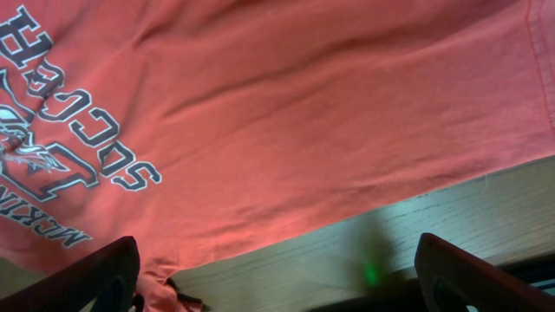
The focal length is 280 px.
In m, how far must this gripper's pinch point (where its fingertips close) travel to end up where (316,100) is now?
0.154

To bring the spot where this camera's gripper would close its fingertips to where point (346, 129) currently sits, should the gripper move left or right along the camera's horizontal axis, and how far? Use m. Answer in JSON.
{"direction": "right", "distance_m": 0.059}

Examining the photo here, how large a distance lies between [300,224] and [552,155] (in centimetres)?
21.8

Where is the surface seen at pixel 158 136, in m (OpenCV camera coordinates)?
(-0.108, -0.017, 0.259)

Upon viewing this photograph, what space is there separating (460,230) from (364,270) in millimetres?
109

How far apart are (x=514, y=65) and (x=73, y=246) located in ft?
1.609

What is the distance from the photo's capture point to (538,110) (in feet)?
0.673

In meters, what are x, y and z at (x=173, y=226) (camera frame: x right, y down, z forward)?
(-0.115, 0.081, 0.317)

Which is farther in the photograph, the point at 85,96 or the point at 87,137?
the point at 87,137

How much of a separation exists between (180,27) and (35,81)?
150 millimetres

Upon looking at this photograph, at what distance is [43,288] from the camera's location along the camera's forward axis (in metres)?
0.063

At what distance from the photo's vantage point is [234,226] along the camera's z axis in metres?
0.307

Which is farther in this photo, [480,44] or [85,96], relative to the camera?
[85,96]

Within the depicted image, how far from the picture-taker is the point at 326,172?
0.255m

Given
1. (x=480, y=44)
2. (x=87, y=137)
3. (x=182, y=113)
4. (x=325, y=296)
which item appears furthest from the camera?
(x=325, y=296)

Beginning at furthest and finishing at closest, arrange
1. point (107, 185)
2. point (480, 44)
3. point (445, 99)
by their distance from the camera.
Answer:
point (107, 185) → point (445, 99) → point (480, 44)

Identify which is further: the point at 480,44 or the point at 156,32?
the point at 156,32

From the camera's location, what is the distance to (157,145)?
0.264 meters

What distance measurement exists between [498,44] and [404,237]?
0.186 m

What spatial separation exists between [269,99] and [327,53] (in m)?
0.057

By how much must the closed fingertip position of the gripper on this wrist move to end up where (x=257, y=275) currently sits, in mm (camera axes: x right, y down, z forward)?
(-21, 113, 250)

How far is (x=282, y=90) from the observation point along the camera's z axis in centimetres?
22.3

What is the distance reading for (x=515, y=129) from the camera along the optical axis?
21.4 centimetres

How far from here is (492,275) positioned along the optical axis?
6.7 centimetres

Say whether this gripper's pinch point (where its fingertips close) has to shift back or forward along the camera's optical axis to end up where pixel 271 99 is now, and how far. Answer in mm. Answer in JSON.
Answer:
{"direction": "forward", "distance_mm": 132}

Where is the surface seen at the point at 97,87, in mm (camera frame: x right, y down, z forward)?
(-154, -58, 242)

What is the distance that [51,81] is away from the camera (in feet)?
0.805
